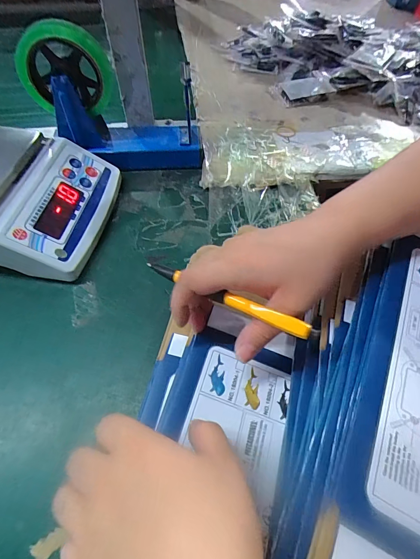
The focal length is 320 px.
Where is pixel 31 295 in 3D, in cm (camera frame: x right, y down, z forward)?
(-18.3, 1.6, 33.0)

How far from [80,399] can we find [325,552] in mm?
212

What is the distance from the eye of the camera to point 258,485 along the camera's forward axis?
201 millimetres

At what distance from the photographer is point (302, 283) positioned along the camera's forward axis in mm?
200

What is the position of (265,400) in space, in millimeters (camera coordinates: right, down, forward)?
(40, 87, 231)

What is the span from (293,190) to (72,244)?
0.939 ft

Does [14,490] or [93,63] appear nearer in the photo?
[14,490]

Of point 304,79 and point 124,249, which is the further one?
point 304,79

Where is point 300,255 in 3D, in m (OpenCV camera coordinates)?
(0.057, -0.015, 0.202)

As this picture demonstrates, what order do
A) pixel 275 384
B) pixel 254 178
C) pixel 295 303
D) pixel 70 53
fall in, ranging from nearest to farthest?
1. pixel 295 303
2. pixel 275 384
3. pixel 70 53
4. pixel 254 178

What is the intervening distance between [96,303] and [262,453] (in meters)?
0.211

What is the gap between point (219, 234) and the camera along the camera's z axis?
389 mm

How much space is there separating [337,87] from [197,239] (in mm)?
412

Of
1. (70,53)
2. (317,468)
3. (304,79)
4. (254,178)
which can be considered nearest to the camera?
(317,468)

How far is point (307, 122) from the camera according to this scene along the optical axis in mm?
525

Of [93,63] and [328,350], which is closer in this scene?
[328,350]

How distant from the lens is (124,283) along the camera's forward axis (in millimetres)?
343

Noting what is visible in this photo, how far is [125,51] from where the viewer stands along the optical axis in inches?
15.41

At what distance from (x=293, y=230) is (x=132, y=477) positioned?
0.163 meters

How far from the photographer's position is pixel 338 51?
1.951 feet

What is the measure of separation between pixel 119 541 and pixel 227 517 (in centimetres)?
4.3

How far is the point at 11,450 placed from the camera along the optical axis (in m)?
0.254

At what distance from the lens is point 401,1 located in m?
0.793
